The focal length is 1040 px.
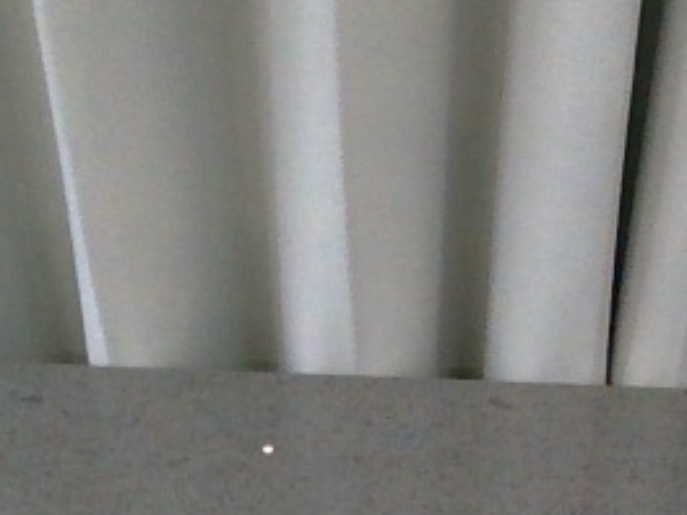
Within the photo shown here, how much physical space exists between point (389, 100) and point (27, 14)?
7.63 inches

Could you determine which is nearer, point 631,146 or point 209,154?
point 631,146

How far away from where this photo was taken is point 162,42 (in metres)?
0.597

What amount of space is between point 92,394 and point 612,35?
372 mm

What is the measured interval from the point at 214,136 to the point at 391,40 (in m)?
0.129

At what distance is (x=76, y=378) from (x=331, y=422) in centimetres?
16.8

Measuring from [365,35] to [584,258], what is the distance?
0.182 m

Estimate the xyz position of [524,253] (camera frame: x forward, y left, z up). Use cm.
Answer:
(62.1, -10.9, 0.2)

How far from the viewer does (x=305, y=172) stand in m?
0.612

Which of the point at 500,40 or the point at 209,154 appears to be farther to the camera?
the point at 209,154

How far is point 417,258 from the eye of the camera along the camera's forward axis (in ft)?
2.091

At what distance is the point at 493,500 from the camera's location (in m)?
0.547

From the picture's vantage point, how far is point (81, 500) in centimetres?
55.5

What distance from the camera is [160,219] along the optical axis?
642mm

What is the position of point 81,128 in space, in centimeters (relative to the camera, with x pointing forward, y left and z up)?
(59.6, 14.0, 6.8)

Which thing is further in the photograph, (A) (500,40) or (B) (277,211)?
(B) (277,211)

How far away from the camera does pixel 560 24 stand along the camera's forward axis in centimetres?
55.1

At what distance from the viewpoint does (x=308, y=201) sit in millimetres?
620

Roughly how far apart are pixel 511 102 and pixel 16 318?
352mm

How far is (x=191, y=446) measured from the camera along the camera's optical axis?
0.600m

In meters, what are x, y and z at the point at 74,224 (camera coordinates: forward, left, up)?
(0.625, 0.153, 0.017)
